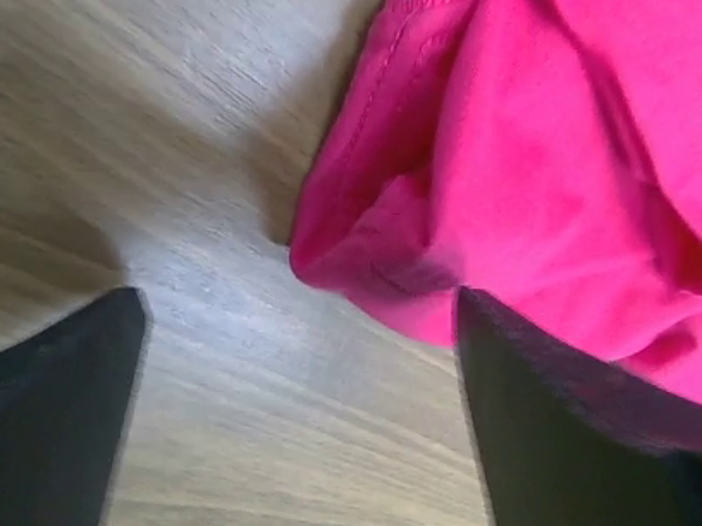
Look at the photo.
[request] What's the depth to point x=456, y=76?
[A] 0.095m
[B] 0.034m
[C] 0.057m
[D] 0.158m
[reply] D
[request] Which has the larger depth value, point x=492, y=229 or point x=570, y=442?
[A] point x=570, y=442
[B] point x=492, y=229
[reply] B
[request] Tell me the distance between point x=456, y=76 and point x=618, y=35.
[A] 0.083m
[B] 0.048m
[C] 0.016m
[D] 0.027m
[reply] B
